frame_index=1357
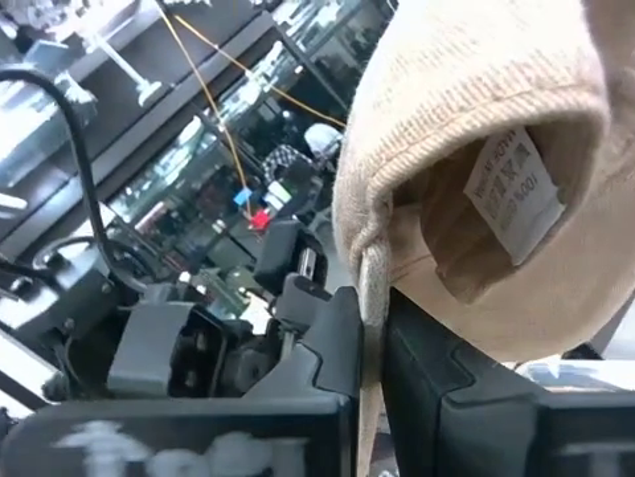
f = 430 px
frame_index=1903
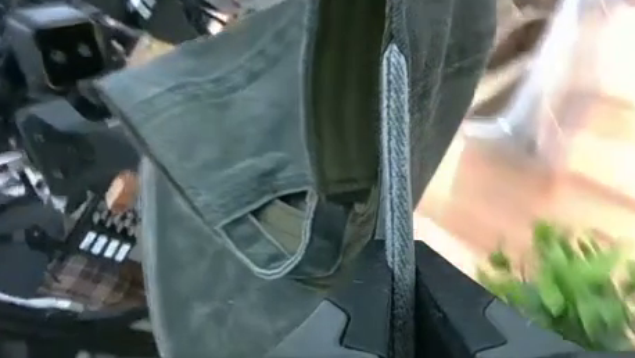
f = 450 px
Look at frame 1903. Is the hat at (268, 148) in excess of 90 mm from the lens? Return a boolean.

True

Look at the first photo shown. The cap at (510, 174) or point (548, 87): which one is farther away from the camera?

The cap at (510, 174).

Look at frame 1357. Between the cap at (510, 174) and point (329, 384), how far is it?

86 mm.

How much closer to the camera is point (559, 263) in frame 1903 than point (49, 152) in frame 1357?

3806 mm.

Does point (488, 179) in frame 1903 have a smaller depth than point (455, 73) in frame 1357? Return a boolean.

False

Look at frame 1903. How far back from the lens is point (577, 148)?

476 mm.

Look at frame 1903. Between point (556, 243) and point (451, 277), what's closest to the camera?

Point (451, 277).

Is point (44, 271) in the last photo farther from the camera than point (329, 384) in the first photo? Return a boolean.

True

